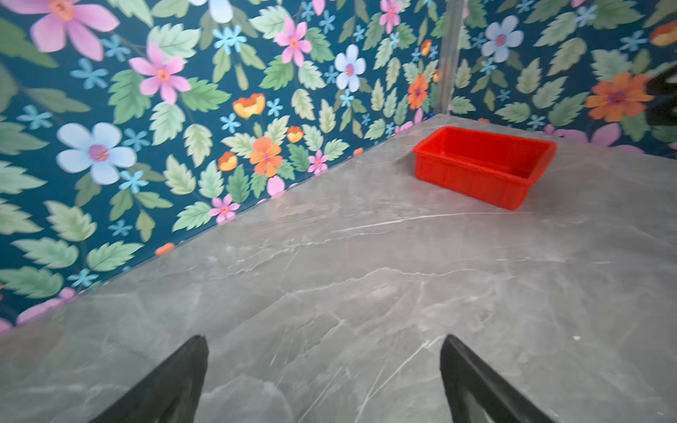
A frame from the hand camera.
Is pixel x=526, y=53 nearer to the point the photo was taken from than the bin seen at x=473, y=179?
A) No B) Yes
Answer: A) No
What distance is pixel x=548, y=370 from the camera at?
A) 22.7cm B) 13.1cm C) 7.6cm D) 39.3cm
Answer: A) 22.7cm
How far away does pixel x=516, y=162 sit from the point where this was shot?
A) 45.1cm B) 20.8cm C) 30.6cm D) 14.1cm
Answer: A) 45.1cm
